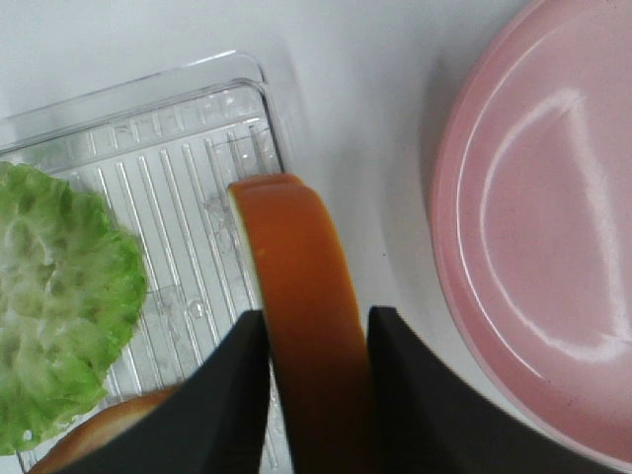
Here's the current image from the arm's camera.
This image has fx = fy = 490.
[INFO] larger camera distance the point at (x=242, y=328) or the point at (x=296, y=124): point at (x=296, y=124)
[INFO] depth at the point at (x=584, y=389) (cm): 22
[INFO] estimated depth of the point at (x=339, y=64) (cm): 22
[INFO] real distance the point at (x=114, y=121) to the point at (x=339, y=64) (cm): 11
[INFO] camera depth of the point at (x=288, y=115) (cm): 23
